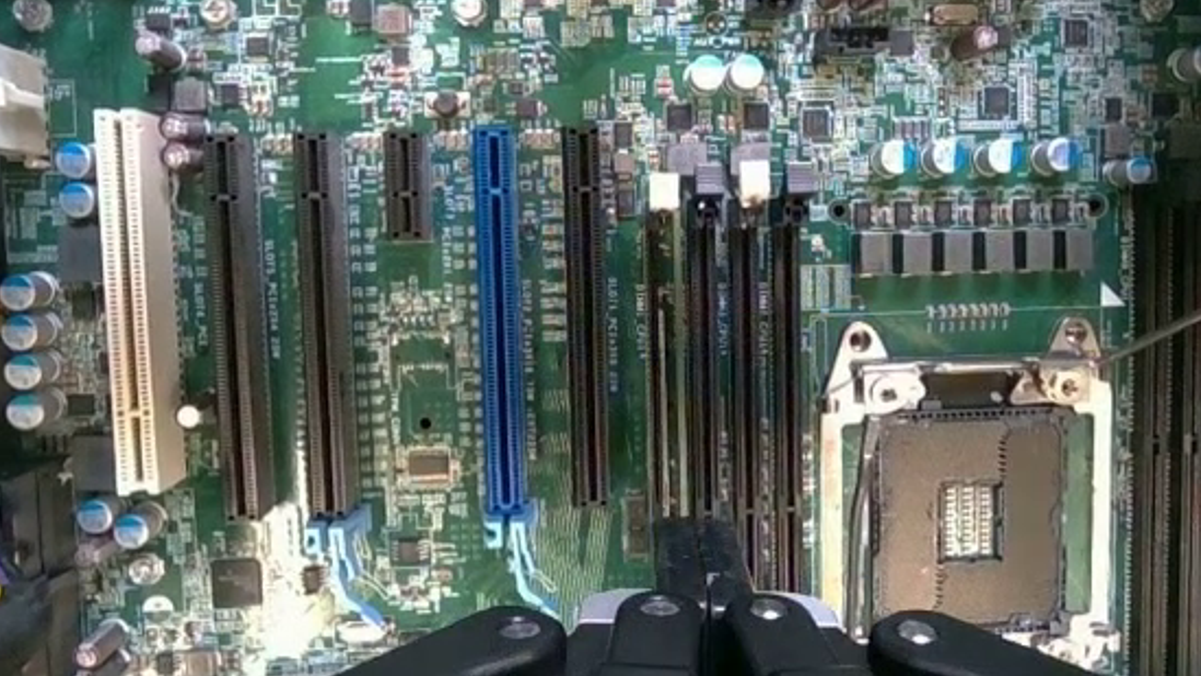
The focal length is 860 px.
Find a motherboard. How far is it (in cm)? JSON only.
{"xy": [469, 267], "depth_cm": 20.9}
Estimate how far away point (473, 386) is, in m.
0.211
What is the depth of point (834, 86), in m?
0.212
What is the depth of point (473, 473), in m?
0.212
